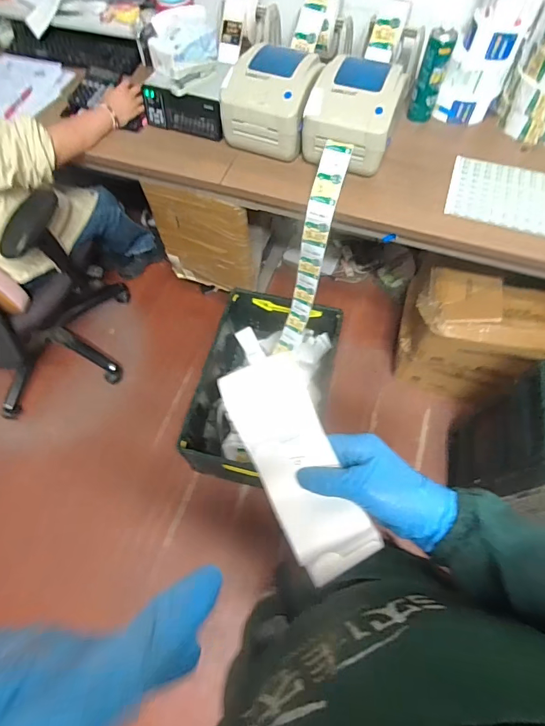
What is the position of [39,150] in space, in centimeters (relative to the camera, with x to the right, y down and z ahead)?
(-56.3, -51.2, 95.7)

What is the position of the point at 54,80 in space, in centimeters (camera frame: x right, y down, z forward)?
(-65.1, -84.4, 118.3)

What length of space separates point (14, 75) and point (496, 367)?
5.502 feet

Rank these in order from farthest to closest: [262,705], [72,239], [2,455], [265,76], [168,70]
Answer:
[2,455] > [72,239] > [168,70] > [265,76] > [262,705]

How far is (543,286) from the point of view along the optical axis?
3.223ft

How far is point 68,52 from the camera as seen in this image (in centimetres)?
120.7

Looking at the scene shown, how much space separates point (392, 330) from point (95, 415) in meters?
1.207

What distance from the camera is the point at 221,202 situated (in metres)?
1.056

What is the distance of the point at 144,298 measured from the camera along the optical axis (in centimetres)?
172.0

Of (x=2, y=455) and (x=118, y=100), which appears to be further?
(x=2, y=455)

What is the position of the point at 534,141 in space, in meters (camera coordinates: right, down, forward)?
(0.666, -0.564, 1.008)

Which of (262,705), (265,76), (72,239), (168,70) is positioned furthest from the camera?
(72,239)

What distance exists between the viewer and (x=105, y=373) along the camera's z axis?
148.4cm

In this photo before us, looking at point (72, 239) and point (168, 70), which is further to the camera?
point (72, 239)

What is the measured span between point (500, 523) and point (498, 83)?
114.3 cm

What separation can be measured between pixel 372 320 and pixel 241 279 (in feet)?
1.941

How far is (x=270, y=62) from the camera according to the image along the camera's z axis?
93.6 cm

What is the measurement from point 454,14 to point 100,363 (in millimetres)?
1489

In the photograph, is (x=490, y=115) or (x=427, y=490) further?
(x=490, y=115)

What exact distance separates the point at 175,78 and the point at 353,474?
1.075 metres

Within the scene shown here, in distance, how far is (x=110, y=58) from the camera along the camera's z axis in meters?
1.178

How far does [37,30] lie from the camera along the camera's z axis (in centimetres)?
119.4

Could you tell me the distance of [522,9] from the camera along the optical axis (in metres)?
0.892
